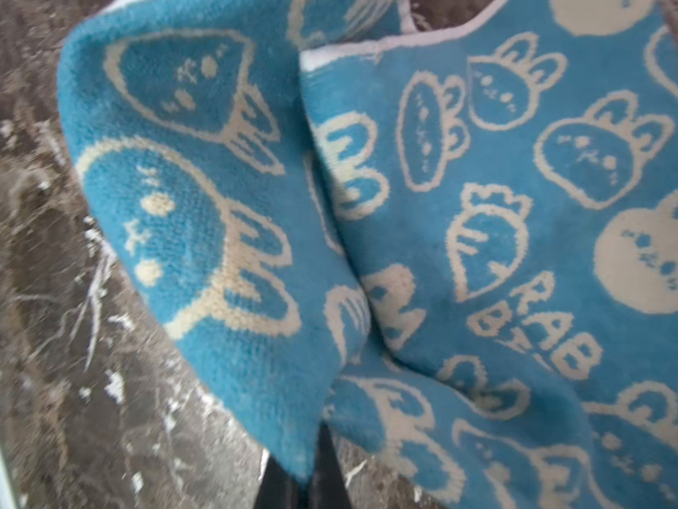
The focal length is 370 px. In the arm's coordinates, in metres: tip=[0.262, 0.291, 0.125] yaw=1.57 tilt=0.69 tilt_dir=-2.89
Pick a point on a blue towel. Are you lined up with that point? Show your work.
Blue towel: pixel (513, 135)
Where the gripper would land if lowered vertically: (336, 372)
Error right in the image ~ 0.100 m
Error up in the image ~ 0.120 m
Image right, in the arm's axes = (cos(yaw), sin(yaw)) = (cos(1.57), sin(1.57)) = (0.001, 1.000)
Image up, in the arm's axes = (-sin(yaw), cos(yaw)) = (-1.000, 0.001)
Move = error right * image right + error up * image up = 0.100 * (0.001, 1.000) + 0.120 * (-1.000, 0.001) = (-0.120, 0.100) m
Goal = tip + move = (0.262, 0.291) + (-0.120, 0.100) = (0.142, 0.391) m
Distance to move = sqrt((-0.120)**2 + 0.100**2) = 0.156 m
Lined up (within 0.02 m)? 0.156 >= 0.02, so no
